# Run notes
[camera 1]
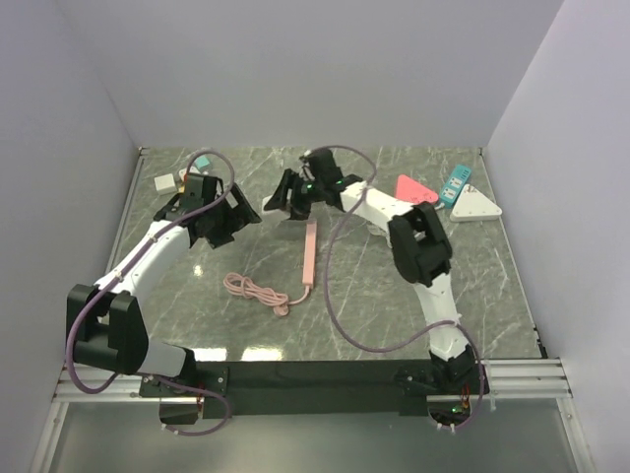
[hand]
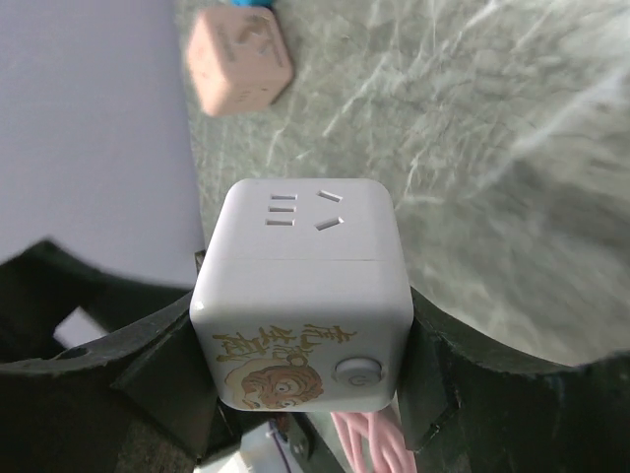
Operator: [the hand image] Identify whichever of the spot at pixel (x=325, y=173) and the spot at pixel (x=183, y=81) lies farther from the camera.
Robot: the spot at pixel (x=183, y=81)
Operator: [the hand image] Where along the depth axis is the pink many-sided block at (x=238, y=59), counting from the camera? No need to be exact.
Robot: 258 millimeters
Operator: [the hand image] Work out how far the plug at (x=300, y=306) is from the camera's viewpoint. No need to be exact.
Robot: 94 millimeters
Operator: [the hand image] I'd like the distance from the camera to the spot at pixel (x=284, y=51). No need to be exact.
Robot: 276 millimeters
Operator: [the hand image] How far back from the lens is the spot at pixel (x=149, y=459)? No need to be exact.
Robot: 80 millimeters
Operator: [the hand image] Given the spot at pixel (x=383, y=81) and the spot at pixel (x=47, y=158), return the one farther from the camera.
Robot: the spot at pixel (x=47, y=158)
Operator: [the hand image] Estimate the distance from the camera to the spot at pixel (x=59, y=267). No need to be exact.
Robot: 245 millimeters
